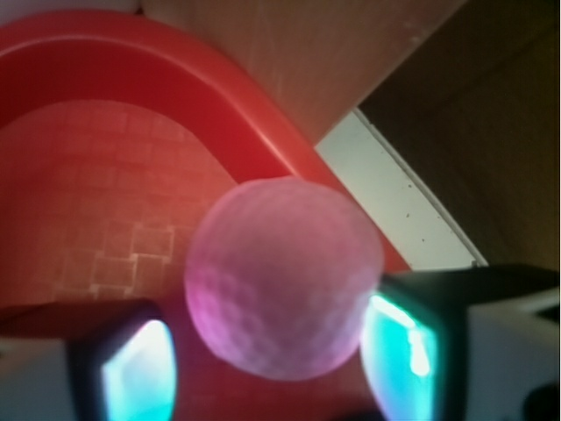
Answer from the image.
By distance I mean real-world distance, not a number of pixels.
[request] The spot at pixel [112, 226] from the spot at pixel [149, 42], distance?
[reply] About 5.0 centimeters.
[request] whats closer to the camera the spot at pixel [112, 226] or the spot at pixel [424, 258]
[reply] The spot at pixel [112, 226] is closer to the camera.
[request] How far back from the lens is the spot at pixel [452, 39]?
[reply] Roughly 9.3 centimeters from the viewpoint.
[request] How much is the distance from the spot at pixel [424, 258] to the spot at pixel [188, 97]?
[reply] 10.0 centimeters
